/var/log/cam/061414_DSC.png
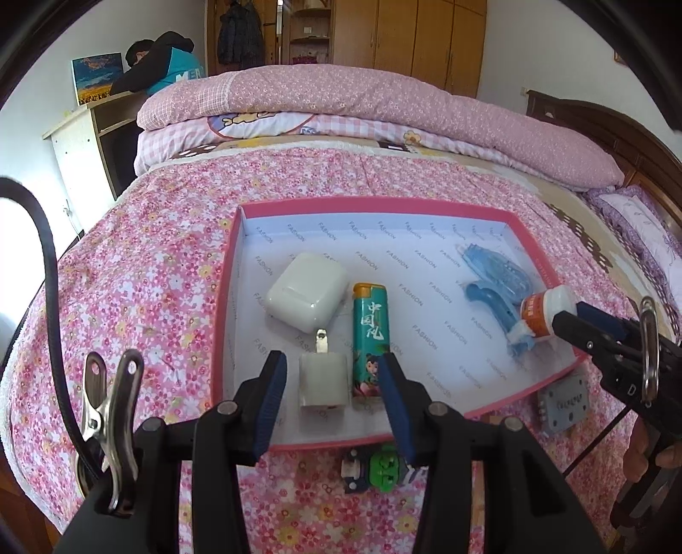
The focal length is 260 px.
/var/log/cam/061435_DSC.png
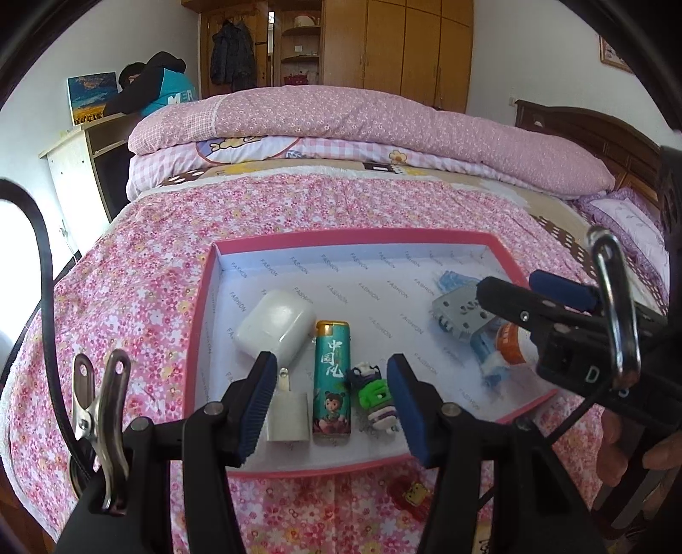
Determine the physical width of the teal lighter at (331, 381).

20 millimeters

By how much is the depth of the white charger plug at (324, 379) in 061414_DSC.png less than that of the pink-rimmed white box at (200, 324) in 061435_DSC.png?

36 millimeters

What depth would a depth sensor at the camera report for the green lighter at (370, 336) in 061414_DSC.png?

156 millimeters

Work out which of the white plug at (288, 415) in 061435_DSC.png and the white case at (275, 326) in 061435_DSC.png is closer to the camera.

the white plug

